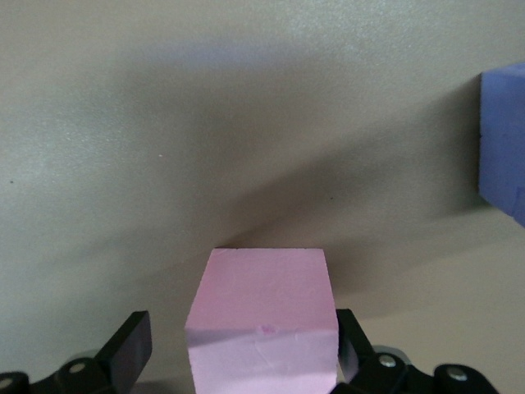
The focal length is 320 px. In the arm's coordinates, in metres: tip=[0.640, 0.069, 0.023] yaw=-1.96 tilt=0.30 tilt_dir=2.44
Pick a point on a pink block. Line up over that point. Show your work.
Pink block: at (262, 317)
Spot straight below the gripper: (243, 313)
Offset right in the image ≈ 0.013 m
Offset up in the image ≈ 0.025 m
Image right, in the arm's axes = (cos(yaw), sin(yaw)) = (cos(-1.96), sin(-1.96)) = (-0.379, -0.925)
Image up, in the arm's axes = (-sin(yaw), cos(yaw)) = (0.925, -0.379)
Move = offset right · image right + offset up · image up = 0.013 · (-0.379, -0.925) + 0.025 · (0.925, -0.379) = (0.018, -0.021) m
Target = tip + move = (0.640, 0.069) + (0.018, -0.021) = (0.658, 0.048) m
Distance to move = √(0.018² + (-0.021)²) = 0.028 m
Already lined up (within 0.02 m)? 0.028 ≥ 0.02, so no
